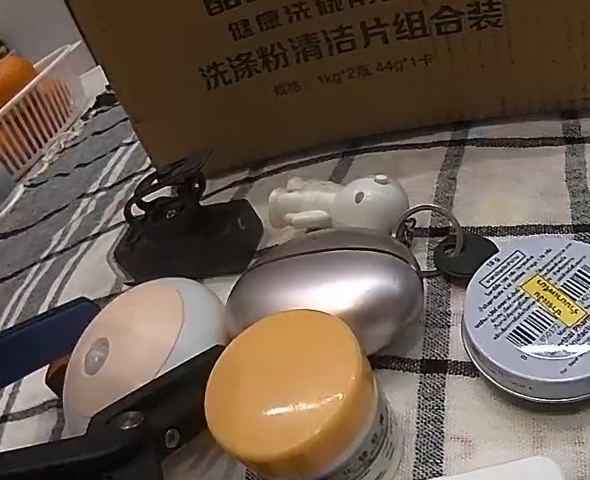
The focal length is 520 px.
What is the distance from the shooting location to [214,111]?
0.25 meters

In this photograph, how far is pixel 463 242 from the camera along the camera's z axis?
169 millimetres

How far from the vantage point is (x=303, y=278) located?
15.0 centimetres

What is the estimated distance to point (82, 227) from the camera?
31.8cm

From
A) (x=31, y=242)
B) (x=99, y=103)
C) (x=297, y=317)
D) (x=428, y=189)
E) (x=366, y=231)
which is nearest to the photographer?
(x=297, y=317)

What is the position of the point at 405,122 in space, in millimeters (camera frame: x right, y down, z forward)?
(47, -54, 231)

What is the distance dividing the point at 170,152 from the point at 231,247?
3.53 inches

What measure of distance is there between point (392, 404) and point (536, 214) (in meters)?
0.09

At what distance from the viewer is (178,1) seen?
0.690 ft

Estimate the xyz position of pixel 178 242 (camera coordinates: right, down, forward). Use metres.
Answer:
(-0.048, -0.001, 0.211)

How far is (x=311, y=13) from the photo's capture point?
0.669 ft

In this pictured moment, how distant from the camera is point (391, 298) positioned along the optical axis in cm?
14.0

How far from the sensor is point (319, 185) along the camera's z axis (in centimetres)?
19.3

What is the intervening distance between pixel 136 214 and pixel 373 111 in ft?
0.48

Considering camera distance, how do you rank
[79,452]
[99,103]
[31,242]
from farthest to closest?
[99,103], [31,242], [79,452]

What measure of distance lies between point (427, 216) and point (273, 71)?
97 millimetres

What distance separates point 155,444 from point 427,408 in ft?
0.24

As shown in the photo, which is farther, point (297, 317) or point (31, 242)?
point (31, 242)

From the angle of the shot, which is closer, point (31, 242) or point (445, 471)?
point (445, 471)

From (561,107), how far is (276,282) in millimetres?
148

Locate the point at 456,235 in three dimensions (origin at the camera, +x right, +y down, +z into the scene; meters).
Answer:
(0.054, -0.002, 0.172)

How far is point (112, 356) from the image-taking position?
15.7cm

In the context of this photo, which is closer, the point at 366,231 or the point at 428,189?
the point at 366,231
